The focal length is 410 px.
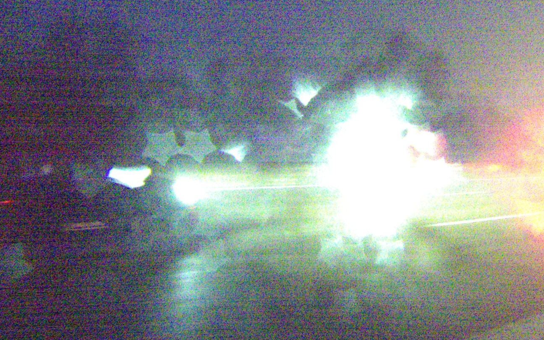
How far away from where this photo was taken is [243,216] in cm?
856

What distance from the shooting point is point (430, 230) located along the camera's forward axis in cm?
729

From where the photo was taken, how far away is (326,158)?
16883 mm

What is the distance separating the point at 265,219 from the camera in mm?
8326

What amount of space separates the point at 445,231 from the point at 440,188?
23.2 ft

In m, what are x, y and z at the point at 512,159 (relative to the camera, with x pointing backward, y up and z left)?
(-22.26, 0.54, -13.74)

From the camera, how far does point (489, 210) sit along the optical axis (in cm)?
930

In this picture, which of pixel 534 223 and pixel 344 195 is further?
pixel 344 195

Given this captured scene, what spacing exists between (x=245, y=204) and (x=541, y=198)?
877 cm

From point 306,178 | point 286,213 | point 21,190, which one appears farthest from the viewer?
point 306,178

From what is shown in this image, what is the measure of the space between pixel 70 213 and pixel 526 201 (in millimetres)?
10643

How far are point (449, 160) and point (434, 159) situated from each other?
3.35 feet

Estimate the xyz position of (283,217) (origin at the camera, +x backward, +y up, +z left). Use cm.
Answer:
(-850, -93, -26)

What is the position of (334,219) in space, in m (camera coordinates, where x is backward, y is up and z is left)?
(-8.25, -0.96, -1.27)

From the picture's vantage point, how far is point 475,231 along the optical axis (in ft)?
22.7

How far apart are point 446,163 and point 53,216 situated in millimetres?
18267

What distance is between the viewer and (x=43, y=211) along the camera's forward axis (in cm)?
590

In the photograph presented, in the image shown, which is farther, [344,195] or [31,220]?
[344,195]

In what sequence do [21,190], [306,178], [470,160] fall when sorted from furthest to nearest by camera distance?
[470,160]
[306,178]
[21,190]

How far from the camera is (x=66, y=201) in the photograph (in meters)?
6.36

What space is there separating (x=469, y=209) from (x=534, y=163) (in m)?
13.9

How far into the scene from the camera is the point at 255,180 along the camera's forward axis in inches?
608

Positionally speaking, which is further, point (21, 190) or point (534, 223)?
point (534, 223)
